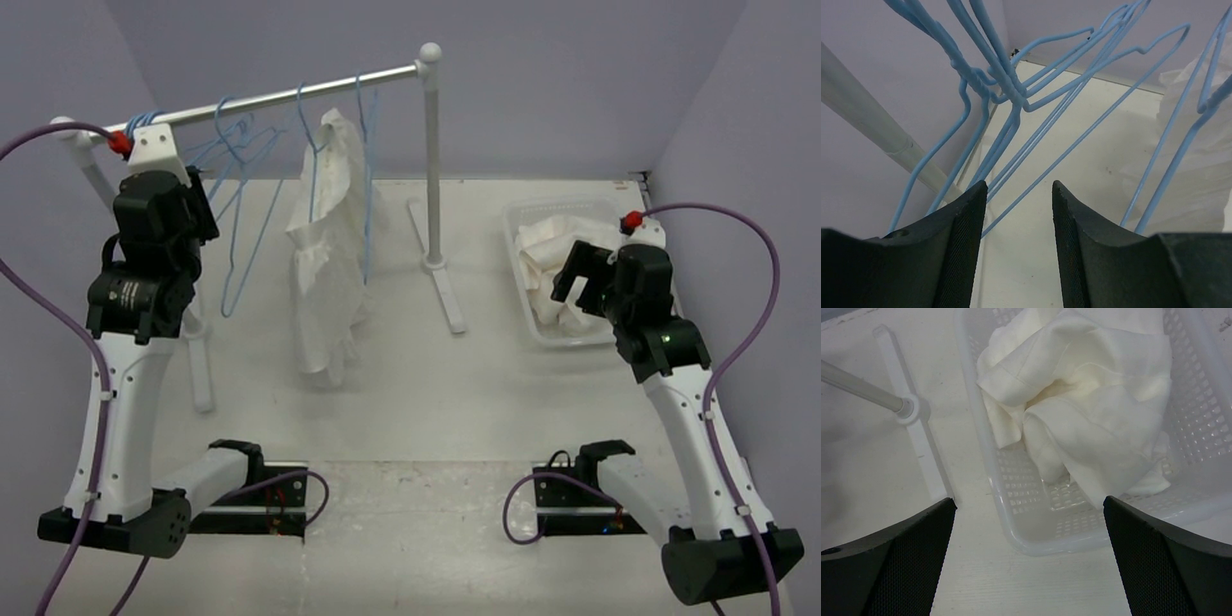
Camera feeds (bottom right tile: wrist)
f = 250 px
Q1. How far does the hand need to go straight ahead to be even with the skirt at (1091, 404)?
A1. 4.9 in

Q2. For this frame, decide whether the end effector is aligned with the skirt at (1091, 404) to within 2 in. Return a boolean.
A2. false

